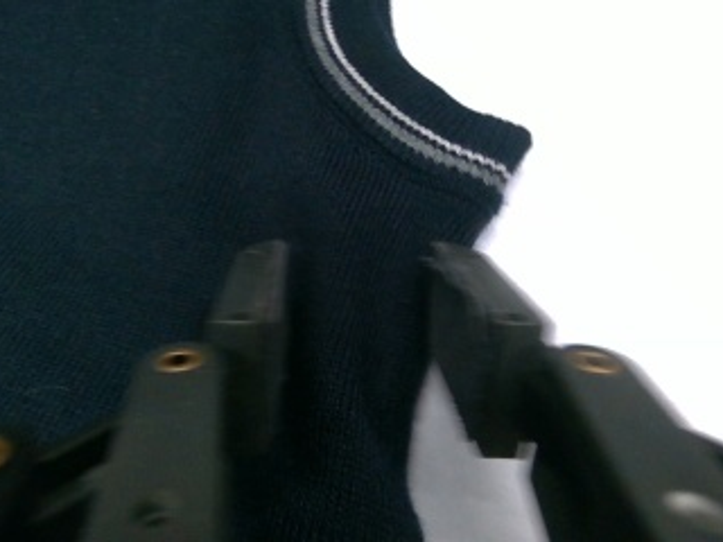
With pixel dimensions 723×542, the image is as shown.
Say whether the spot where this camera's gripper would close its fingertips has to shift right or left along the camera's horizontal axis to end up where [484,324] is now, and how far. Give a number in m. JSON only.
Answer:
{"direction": "right", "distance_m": 0.019}

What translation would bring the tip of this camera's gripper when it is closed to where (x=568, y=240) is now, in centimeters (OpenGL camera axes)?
(5.4, 1.4, -1.8)

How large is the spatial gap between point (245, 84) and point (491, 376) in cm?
10.6

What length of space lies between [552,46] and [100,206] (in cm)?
14.9

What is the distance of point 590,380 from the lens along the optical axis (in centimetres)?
6.7

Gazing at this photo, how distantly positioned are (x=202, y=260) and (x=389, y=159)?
0.048 m

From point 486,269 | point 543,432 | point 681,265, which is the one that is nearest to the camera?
point 543,432

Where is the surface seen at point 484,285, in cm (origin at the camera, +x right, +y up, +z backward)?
(2.0, -0.2, -8.4)

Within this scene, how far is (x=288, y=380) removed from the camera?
3.52 inches

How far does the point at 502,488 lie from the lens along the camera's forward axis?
96 mm

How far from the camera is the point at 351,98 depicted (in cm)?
12.3

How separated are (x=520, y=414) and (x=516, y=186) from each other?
6.8cm

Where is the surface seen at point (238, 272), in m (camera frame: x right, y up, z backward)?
(-0.023, 0.000, -0.088)

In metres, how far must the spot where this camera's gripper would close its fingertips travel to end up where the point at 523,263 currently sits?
0.040

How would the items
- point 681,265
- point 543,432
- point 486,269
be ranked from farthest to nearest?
point 681,265
point 486,269
point 543,432

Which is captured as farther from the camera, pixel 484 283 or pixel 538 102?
pixel 538 102

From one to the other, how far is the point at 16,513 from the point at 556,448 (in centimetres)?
6.5

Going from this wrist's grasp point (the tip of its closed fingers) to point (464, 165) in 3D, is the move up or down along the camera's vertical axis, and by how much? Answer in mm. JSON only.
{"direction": "up", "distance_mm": 30}

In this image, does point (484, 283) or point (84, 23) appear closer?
point (484, 283)

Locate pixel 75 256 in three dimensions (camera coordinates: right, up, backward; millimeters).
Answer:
(-59, 3, -97)

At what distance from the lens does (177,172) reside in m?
0.114

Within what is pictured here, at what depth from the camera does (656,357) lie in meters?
0.117

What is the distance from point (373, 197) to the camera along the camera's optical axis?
4.24 inches

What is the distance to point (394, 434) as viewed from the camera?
90mm

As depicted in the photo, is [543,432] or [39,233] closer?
[543,432]

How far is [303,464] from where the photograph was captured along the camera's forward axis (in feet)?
0.274
